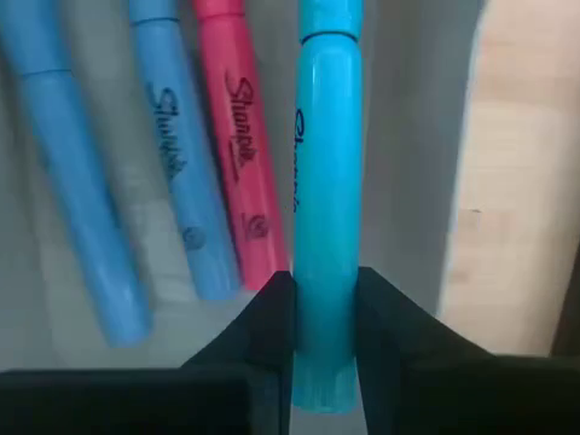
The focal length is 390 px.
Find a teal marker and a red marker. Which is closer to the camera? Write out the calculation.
Teal marker: pixel (329, 181), depth: about 9.1 cm
Red marker: pixel (242, 145), depth: about 13.0 cm
Compare the depths: 9.1 < 13.0
Closer: teal marker
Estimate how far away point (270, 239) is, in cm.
14.0
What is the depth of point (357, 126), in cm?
9.4
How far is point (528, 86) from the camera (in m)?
0.161
